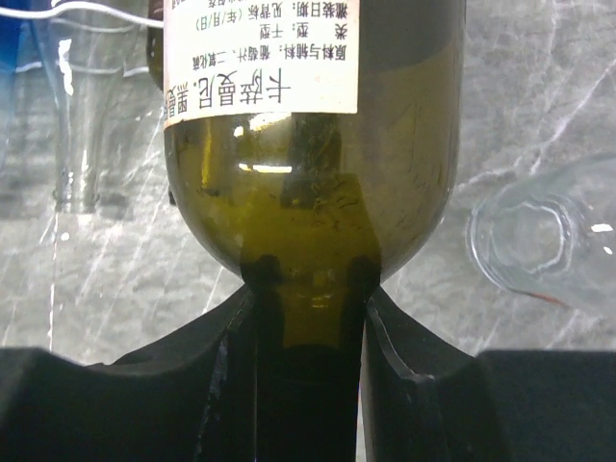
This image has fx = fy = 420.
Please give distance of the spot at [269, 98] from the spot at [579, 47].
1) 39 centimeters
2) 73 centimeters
1
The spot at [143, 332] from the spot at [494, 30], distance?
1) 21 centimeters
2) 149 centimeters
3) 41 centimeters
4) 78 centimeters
3
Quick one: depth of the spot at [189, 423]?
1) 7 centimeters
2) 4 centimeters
1
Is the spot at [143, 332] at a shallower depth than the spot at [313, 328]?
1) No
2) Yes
1
